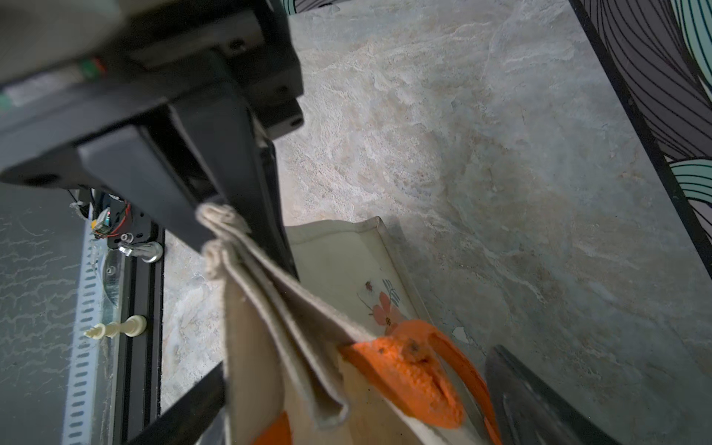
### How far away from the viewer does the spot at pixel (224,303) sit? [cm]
Somewhere near 7.7 cm.

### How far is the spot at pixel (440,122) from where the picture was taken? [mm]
The camera is 394 mm from the spot at pixel (440,122).

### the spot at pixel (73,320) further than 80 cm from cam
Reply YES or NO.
NO

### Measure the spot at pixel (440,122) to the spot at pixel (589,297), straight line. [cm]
Roughly 29.7 cm.

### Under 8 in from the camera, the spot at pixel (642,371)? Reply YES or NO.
NO

